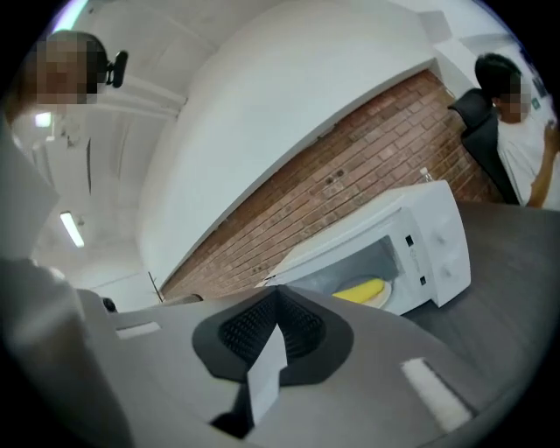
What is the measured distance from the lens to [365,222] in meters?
0.239

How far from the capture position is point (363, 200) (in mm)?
615

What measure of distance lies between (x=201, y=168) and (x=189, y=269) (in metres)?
1.325

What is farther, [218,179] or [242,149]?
[218,179]

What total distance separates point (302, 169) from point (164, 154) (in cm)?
168.2

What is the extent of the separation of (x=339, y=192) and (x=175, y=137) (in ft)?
5.427

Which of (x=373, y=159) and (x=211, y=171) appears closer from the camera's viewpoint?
(x=373, y=159)

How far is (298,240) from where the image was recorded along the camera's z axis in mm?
796

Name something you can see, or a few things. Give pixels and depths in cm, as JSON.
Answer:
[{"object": "corn", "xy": [360, 289], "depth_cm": 30.5}]

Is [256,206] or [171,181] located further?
[171,181]

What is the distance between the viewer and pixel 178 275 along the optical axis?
168.4cm

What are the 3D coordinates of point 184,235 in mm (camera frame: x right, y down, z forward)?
(-949, 132, 1133)

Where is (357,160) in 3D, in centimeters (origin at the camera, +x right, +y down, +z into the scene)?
(40.2, -32.3, 59.5)

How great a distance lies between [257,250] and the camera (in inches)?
37.06

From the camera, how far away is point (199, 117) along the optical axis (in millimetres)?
848

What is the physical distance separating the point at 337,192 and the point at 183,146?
1.376 meters

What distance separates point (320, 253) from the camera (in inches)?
10.54

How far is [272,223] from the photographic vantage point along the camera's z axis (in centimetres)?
85.5
